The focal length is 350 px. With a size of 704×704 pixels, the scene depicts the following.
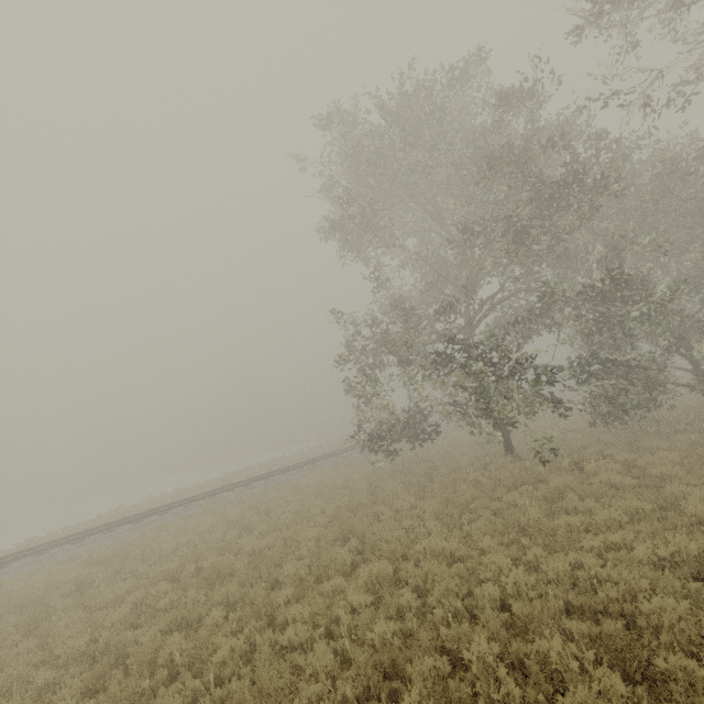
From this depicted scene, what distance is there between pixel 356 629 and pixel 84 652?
598cm

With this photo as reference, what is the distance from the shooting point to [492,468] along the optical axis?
14.8m

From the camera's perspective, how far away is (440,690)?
4375mm

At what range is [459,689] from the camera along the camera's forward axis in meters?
4.53

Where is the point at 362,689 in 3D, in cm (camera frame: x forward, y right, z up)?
(468, 14, -448)

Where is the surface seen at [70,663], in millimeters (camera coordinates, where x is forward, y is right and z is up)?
(6734, -5377, -5966)

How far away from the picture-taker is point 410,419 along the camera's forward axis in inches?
582

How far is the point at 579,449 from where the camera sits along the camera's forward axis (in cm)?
1470

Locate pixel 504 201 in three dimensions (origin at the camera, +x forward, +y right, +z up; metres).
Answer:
(11.53, 4.99, 4.92)

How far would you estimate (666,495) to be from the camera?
799 centimetres

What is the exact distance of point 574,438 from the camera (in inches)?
593

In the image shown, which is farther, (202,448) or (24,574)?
(202,448)

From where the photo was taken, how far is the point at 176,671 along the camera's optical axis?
6.29 meters

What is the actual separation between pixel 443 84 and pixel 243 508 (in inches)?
807

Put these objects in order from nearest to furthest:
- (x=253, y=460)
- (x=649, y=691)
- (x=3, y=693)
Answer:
(x=649, y=691) → (x=3, y=693) → (x=253, y=460)

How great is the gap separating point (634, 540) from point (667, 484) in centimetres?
276

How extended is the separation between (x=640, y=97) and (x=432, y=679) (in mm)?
13312

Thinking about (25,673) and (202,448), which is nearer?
(25,673)

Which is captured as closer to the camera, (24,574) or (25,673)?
(25,673)

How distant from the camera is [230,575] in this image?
9875 mm

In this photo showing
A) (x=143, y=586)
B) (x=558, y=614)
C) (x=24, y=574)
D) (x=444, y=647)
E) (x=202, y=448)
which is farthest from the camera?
(x=202, y=448)

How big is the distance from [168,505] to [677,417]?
2656cm
